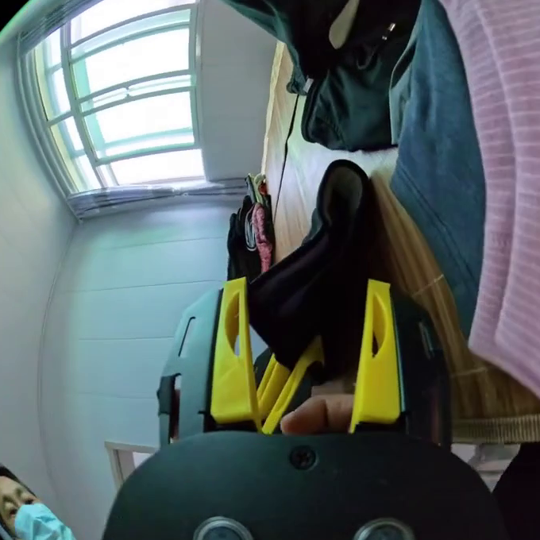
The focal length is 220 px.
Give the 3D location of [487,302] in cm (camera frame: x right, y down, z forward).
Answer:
(9.4, 1.2, 6.5)

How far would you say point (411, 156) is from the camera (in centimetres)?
11.6

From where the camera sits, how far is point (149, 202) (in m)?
2.466

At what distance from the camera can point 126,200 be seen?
7.793ft

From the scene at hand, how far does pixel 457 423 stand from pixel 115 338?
2.358 meters

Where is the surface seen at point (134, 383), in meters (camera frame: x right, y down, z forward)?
(-1.207, 0.926, 1.579)

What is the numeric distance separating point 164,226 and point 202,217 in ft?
1.492

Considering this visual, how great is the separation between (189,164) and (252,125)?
0.908 metres

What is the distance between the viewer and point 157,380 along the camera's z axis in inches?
63.58

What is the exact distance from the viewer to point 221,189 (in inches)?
95.72

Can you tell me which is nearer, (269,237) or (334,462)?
(334,462)

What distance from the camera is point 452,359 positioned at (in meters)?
0.105

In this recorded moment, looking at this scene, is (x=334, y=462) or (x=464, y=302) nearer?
(x=334, y=462)

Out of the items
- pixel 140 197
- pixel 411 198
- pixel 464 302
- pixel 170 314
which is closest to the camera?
pixel 464 302

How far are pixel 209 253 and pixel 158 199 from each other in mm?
989

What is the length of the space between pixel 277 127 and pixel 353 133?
0.771 meters

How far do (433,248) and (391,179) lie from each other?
6.9 cm

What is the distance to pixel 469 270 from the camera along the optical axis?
0.084 metres

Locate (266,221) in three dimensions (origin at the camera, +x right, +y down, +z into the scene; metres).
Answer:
(-0.020, -0.228, 1.048)

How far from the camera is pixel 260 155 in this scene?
7.031 feet

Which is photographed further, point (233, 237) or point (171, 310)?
point (171, 310)

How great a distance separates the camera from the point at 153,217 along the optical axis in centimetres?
248.4

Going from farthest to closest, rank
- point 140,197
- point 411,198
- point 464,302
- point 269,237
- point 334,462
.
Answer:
point 140,197, point 269,237, point 411,198, point 464,302, point 334,462
